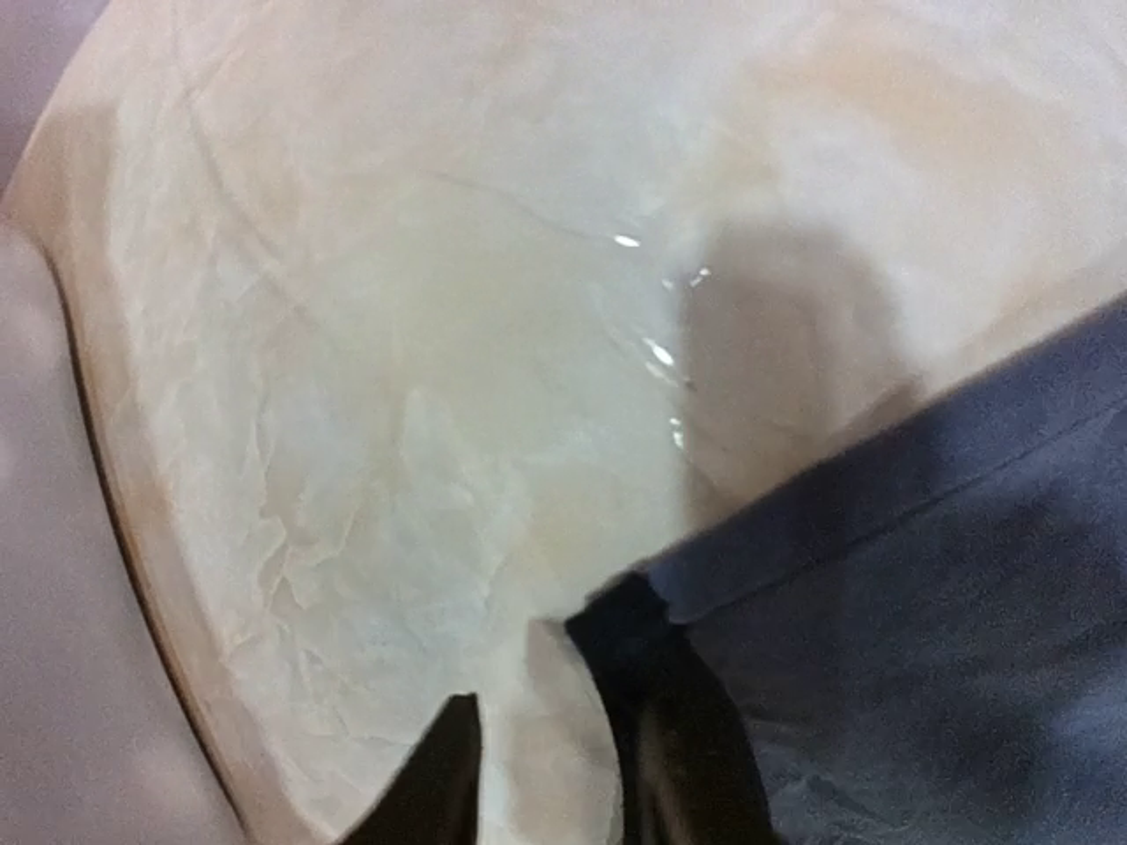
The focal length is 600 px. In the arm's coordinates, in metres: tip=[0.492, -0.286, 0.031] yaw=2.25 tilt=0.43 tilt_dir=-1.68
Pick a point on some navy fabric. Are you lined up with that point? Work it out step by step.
Navy fabric: at (909, 620)
Going straight down, the gripper lands at: (583, 683)
Gap right in the image ≈ 0.059 m
Gap up in the image ≈ 0.017 m
Image right, in the arm's axes = (cos(yaw), sin(yaw)) = (cos(2.25), sin(2.25)) = (-0.628, 0.778)
Image up, in the arm's axes = (-sin(yaw), cos(yaw)) = (-0.778, -0.628)
Move = gap right × image right + gap up × image up = 0.059 × (-0.628, 0.778) + 0.017 × (-0.778, -0.628) = (-0.050, 0.035) m
Goal = tip + move = (0.492, -0.286) + (-0.050, 0.035) = (0.442, -0.251) m
Distance to move = √((-0.050)² + 0.035²) = 0.061 m
Lined up (within 0.02 m)? 0.061 ≥ 0.02, so no
